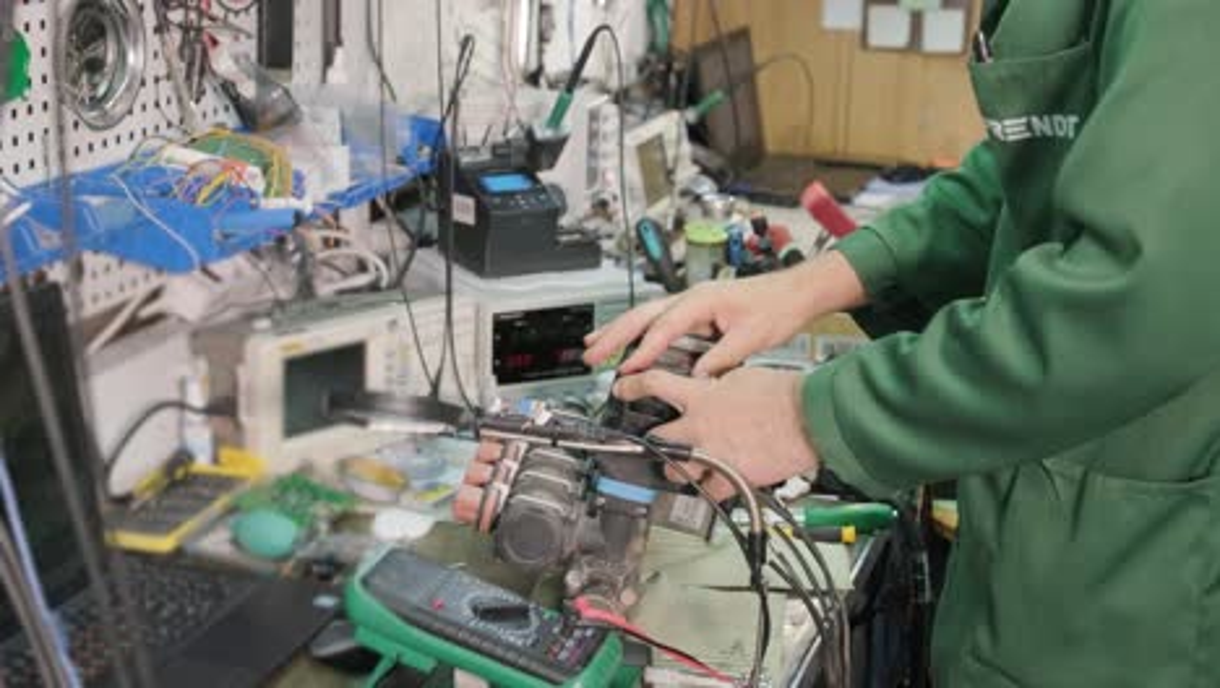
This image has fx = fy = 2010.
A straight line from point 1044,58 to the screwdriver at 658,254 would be 0.9 m long.
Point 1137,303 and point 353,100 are 0.8 m apart.
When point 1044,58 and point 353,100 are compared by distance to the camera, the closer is point 1044,58.
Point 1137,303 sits 1.3 m from the camera.
